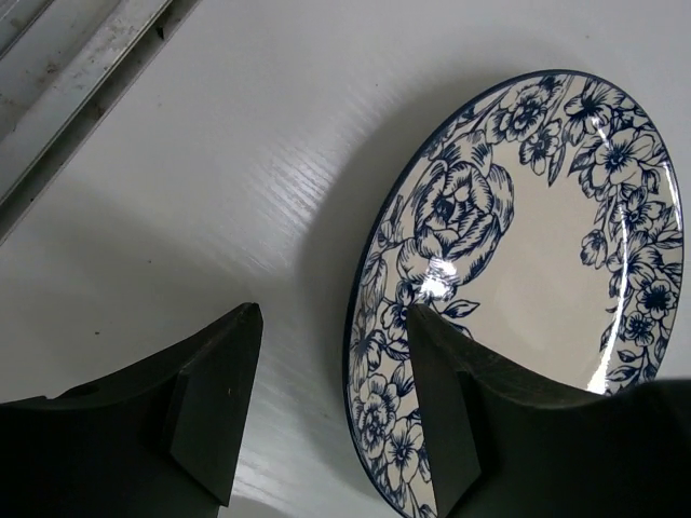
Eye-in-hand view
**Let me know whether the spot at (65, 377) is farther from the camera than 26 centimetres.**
No.

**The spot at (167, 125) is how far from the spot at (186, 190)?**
2 centimetres

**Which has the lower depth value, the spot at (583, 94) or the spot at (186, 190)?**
The nearer one is the spot at (186, 190).

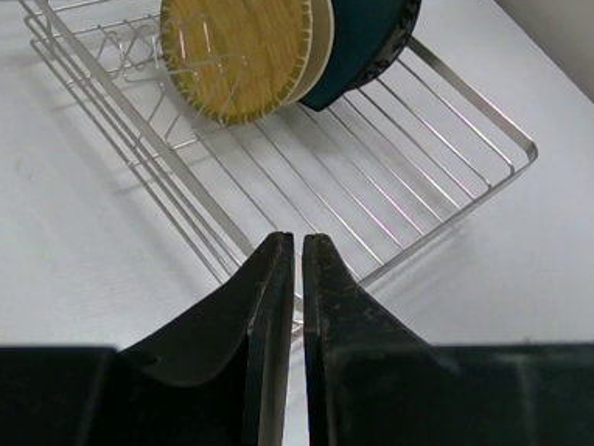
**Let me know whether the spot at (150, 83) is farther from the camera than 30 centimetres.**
Yes.

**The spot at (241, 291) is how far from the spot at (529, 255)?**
57 centimetres

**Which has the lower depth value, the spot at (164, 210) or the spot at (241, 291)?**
The nearer one is the spot at (241, 291).

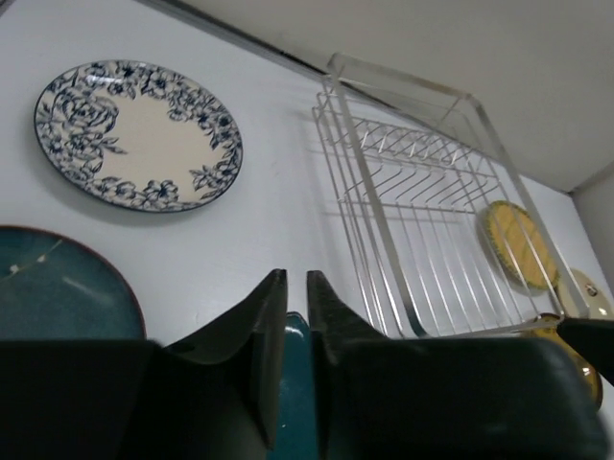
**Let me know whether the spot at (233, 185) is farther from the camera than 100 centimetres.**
No.

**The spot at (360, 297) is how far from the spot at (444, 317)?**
14 centimetres

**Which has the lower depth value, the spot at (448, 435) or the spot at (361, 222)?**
The nearer one is the spot at (448, 435).

